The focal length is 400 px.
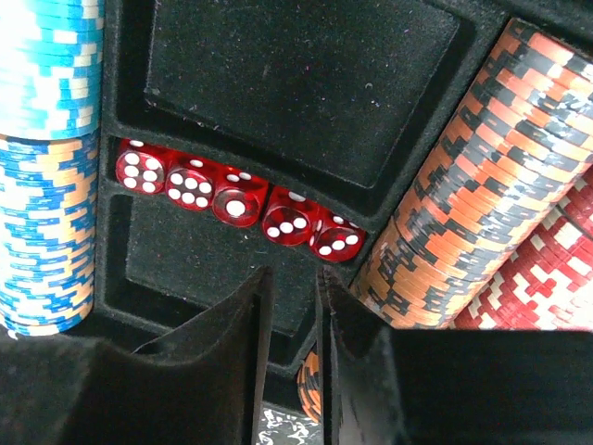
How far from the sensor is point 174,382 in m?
0.05

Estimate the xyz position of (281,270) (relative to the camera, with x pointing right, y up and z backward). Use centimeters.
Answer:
(-0.7, -2.2, -18.7)

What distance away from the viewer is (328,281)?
122 mm

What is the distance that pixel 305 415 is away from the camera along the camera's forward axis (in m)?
0.19

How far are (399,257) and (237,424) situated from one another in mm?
69

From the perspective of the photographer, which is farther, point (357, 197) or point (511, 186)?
point (357, 197)

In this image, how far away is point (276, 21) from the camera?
12.8 centimetres

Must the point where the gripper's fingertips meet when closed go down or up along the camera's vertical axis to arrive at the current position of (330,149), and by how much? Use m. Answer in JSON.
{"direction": "up", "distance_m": 0.046}

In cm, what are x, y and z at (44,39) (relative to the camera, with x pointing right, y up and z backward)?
(-6.6, 4.8, -10.7)

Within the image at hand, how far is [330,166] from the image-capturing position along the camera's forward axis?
0.501ft

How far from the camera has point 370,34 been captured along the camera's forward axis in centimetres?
12.5

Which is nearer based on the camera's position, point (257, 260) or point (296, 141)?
point (296, 141)

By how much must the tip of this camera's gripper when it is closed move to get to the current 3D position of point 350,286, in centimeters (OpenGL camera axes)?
(2.3, -0.7, -1.1)

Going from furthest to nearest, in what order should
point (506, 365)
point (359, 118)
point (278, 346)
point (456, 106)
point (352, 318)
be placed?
point (278, 346)
point (359, 118)
point (456, 106)
point (352, 318)
point (506, 365)

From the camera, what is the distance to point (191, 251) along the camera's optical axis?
0.19 metres

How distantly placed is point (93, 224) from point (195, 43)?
8.2cm

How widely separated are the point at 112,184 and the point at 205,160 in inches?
1.43

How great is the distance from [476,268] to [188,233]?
12.2 cm

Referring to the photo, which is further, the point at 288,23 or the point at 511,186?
the point at 288,23

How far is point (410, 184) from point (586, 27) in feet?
0.20

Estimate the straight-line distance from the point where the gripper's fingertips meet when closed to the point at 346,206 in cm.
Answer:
3.2

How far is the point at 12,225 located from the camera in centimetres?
14.1

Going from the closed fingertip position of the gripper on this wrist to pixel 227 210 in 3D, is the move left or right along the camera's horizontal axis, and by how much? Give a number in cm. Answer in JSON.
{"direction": "left", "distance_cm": 2.3}

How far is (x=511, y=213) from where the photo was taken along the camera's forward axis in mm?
108

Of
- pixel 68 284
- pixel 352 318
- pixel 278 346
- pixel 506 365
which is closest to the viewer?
pixel 506 365

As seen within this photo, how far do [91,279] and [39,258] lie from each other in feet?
0.10

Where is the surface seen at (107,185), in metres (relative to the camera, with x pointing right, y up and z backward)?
(-0.070, 0.014, -0.152)
